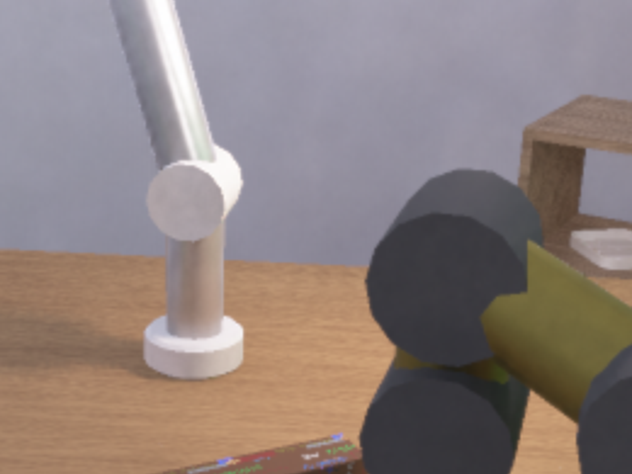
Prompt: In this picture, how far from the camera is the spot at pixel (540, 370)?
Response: 613mm

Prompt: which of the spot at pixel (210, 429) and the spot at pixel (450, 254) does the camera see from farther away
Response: the spot at pixel (210, 429)

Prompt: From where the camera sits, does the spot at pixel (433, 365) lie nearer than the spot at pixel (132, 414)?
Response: yep

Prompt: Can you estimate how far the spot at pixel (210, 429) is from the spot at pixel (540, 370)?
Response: 484mm

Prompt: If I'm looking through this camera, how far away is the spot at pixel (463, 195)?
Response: 651mm

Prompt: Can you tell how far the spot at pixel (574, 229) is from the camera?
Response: 2008mm

